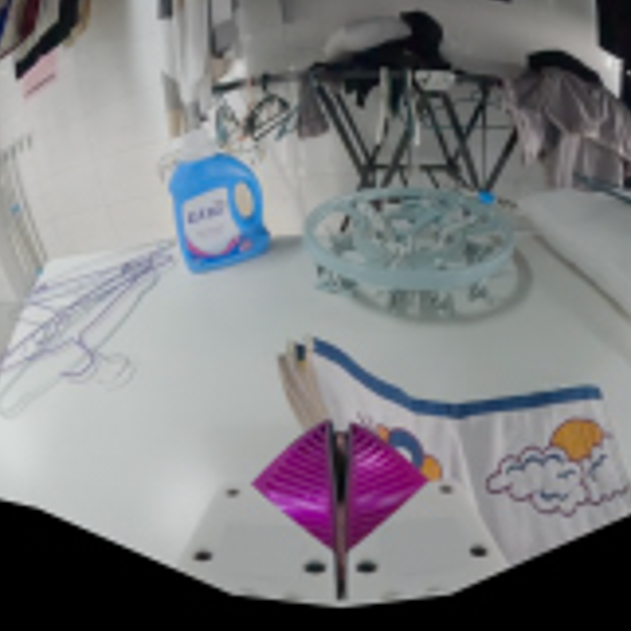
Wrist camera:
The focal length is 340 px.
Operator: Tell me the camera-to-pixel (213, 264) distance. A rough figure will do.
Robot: Its depth is about 56 centimetres.
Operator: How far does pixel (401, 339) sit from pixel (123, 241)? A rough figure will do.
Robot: I'd say 200 centimetres.
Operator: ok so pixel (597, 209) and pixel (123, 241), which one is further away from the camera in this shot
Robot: Pixel (123, 241), I'd say.
